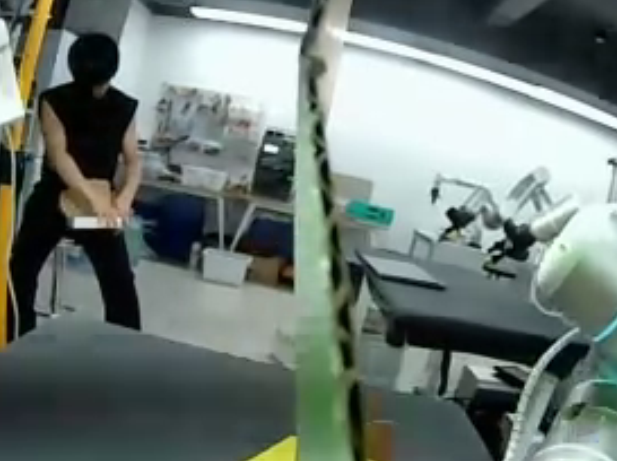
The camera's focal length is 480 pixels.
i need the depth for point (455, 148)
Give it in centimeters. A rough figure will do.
480 centimeters
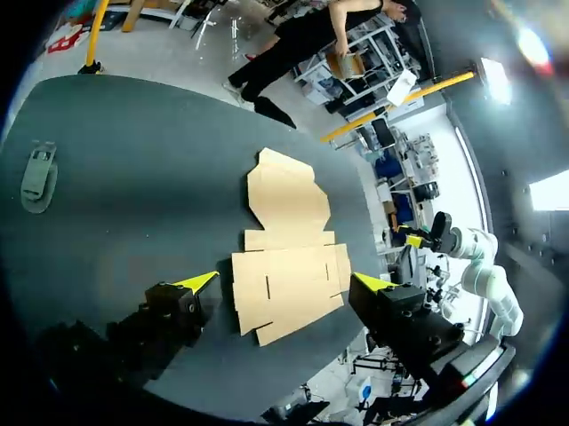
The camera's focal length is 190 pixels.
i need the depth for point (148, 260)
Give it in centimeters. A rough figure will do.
19 centimeters
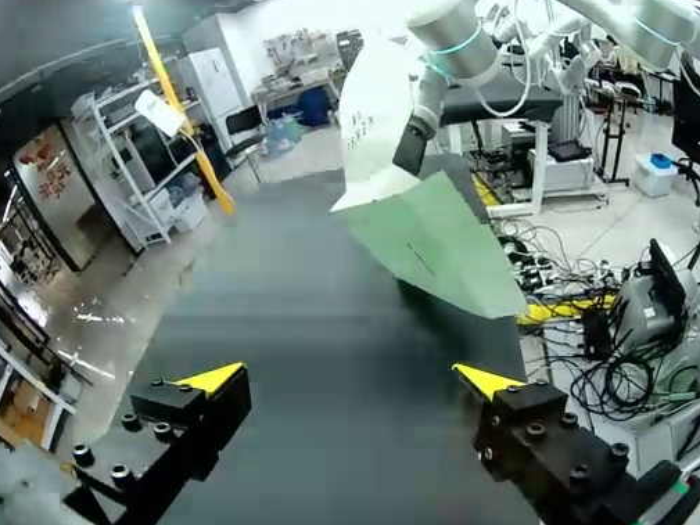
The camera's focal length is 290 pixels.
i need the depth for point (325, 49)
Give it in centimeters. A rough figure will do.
376 centimeters
